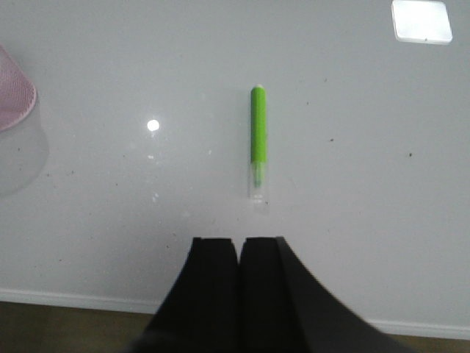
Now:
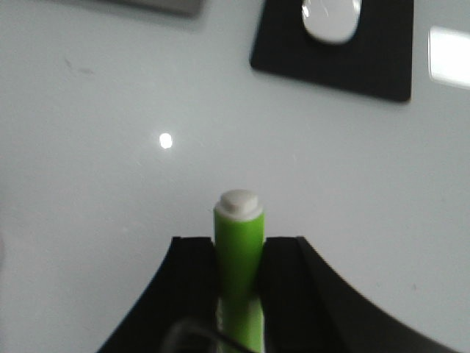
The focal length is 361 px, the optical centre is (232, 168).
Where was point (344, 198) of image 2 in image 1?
[274, 36]
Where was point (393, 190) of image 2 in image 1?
[310, 26]
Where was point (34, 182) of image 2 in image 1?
[51, 49]
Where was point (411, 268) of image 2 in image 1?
[323, 70]
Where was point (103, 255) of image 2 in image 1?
[108, 86]
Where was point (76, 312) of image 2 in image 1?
[96, 118]
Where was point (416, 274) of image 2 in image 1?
[326, 74]
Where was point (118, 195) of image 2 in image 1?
[112, 51]
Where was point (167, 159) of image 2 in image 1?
[144, 26]
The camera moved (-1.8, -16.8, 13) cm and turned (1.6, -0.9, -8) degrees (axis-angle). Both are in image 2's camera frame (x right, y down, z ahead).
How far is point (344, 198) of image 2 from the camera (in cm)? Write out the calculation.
In image 1: (274, 36)
Lens distortion: small
With the camera's turn undone = (274, 36) rotated by (-1.6, 0.9, 8) degrees = (296, 54)
Shift in y = 54 - 198 = -144 px
Pixels from centre = 54 - 168 = -114 px
Depth = (focal length · move down - pixels from centre · move ahead) / shift = (361 · (-16.8) - (-114) · 13) / (-144) = (-6064.8 - (-1482)) / (-144) = -4582.8 / (-144) = 31.8 cm
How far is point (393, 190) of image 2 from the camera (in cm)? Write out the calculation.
In image 1: (310, 26)
Lens distortion: small
With the camera's turn undone = (310, 26) rotated by (-1.6, 0.9, 8) degrees = (333, 49)
Shift in y = 49 - 190 = -141 px
Pixels from centre = 49 - 168 = -119 px
Depth = (focal length · move down - pixels from centre · move ahead) / shift = (361 · (-16.8) - (-119) · 13) / (-141) = (-6064.8 - (-1547)) / (-141) = -4517.8 / (-141) = 32.0 cm
